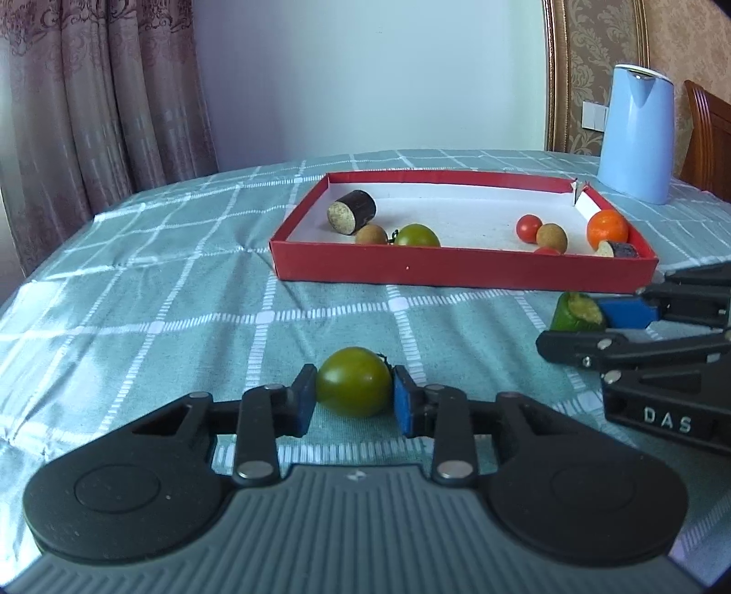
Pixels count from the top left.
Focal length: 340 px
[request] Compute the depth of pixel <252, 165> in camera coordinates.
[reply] Roughly 48.3 inches.
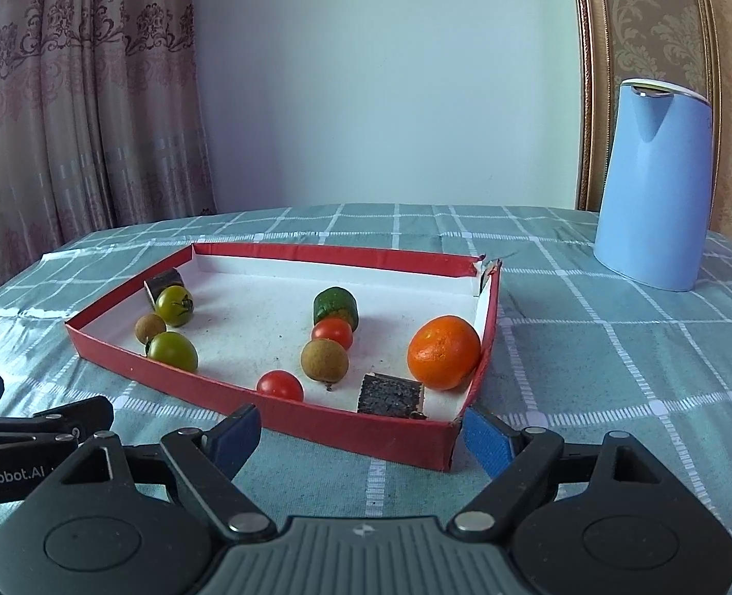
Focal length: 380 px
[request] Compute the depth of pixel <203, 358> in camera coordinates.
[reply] Roughly 10.4 inches.
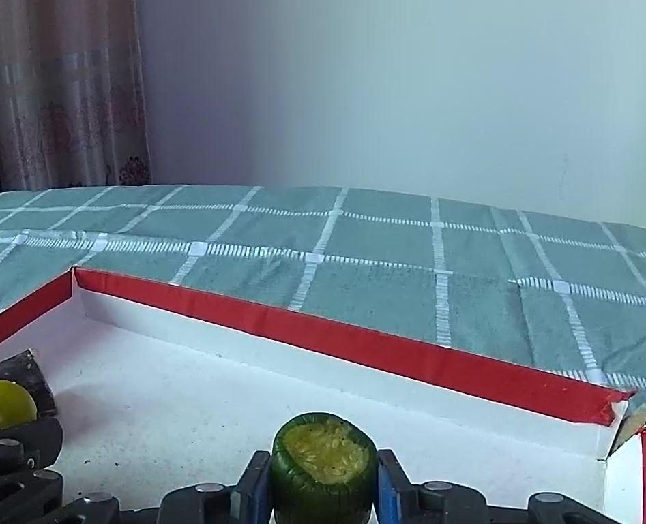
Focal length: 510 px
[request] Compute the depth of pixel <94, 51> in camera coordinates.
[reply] Roughly 42.0 inches.
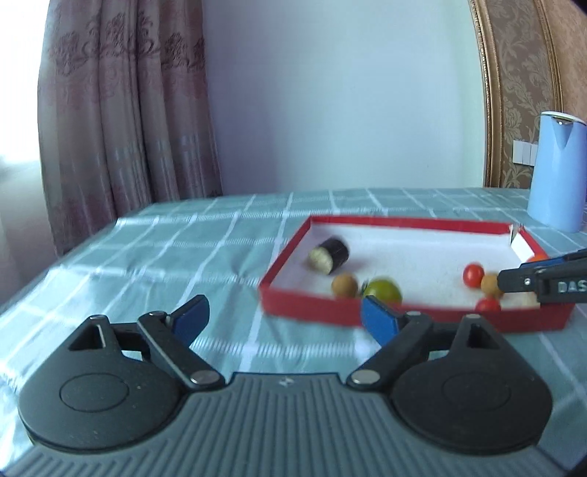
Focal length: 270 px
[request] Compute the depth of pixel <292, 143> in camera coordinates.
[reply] Roughly 46.2 inches.
